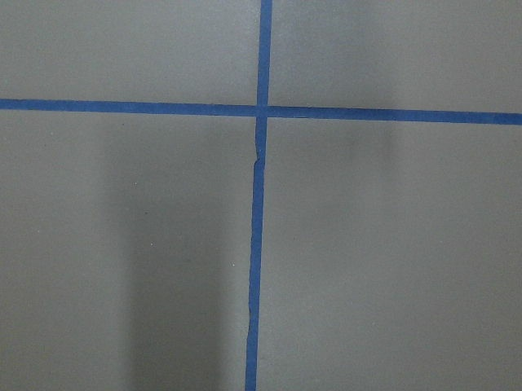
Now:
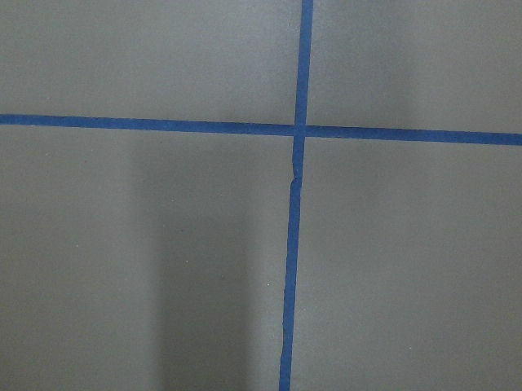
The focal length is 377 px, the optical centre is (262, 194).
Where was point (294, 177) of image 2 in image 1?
[257, 158]
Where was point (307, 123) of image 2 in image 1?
[268, 103]
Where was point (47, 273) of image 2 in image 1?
[9, 260]
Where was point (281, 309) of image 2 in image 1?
[247, 290]
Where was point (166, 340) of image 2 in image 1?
[132, 324]
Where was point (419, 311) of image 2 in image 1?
[381, 287]
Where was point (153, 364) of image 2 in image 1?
[119, 349]
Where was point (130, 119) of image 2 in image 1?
[91, 101]
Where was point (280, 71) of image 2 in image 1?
[241, 52]
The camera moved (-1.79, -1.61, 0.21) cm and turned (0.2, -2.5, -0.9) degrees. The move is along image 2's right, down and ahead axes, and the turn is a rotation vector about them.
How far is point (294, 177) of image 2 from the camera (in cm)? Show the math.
In image 1: (257, 158)
Lens distortion: small
Corrected for the turn = (257, 158) rotated by (-0.2, 2.5, 0.9) degrees = (274, 159)
Parallax in x = 274 − 294 = -20 px
Pixels from centre = 274 − 262 = 12 px
Depth = (focal length × move right − pixels from centre × move ahead) ÷ parallax = (377 × (-1.79) − 12 × 0.21) ÷ (-20) = (-674.83 − 2.52) ÷ (-20) = -677.35 ÷ (-20) = 33.9 cm
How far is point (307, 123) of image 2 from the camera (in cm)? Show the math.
In image 1: (268, 103)
Lens distortion: small
Corrected for the turn = (268, 103) rotated by (-0.2, 2.5, 0.9) degrees = (286, 104)
Parallax in x = 286 − 307 = -21 px
Pixels from centre = 286 − 262 = 24 px
Depth = (focal length × move right − pixels from centre × move ahead) ÷ parallax = (377 × (-1.79) − 24 × 0.21) ÷ (-21) = (-674.83 − 5.04) ÷ (-21) = -679.87 ÷ (-21) = 32.4 cm
